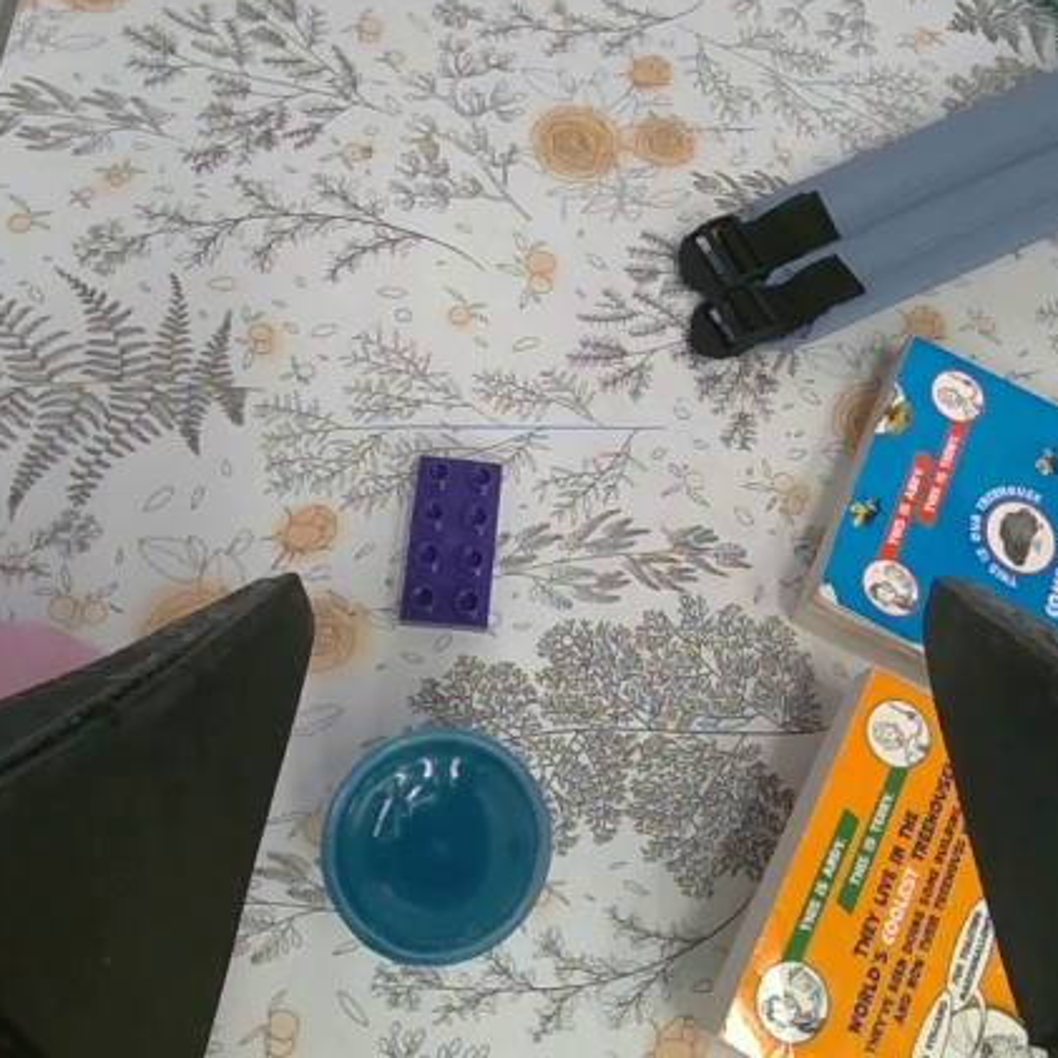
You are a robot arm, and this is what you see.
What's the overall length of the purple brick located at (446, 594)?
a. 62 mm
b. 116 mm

a.

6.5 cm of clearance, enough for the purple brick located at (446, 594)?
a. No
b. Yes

b.

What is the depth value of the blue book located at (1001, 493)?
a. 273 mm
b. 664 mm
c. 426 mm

c.

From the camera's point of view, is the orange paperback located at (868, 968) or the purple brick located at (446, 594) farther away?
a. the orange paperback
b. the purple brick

b.

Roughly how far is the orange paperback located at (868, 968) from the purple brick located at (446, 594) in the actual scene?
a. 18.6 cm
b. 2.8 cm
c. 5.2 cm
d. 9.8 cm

a.

